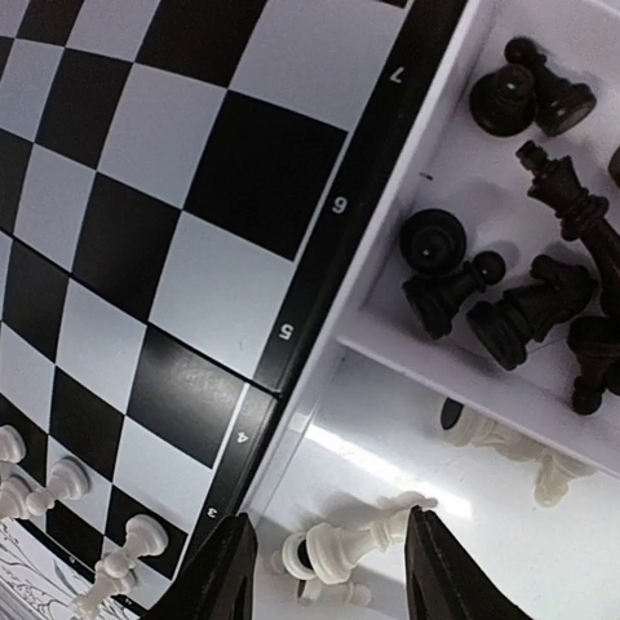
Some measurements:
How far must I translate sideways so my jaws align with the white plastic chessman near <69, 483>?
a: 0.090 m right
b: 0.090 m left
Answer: b
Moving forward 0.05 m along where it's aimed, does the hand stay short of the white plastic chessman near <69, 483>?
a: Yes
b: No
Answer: b
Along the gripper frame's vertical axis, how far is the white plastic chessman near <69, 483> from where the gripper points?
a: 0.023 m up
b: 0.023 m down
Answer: b
